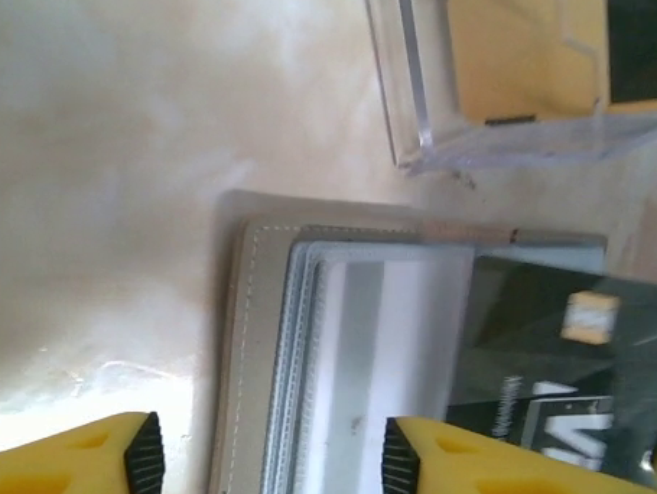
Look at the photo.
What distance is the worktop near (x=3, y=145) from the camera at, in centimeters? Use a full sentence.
The worktop near (x=3, y=145) has a depth from the camera of 9.5 centimeters.
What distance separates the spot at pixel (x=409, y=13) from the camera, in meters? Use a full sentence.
Measured from the camera, the spot at pixel (x=409, y=13) is 0.150 meters away.
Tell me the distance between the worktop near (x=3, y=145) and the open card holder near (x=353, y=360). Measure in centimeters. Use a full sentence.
The vector from the worktop near (x=3, y=145) to the open card holder near (x=353, y=360) has a length of 9.3 centimeters.
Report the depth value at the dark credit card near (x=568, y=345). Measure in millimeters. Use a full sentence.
In camera coordinates, the dark credit card near (x=568, y=345) has a depth of 141 millimeters.
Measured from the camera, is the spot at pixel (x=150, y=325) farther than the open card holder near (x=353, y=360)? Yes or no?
No.
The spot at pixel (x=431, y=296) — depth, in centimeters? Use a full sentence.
The spot at pixel (x=431, y=296) has a depth from the camera of 15.9 centimeters.
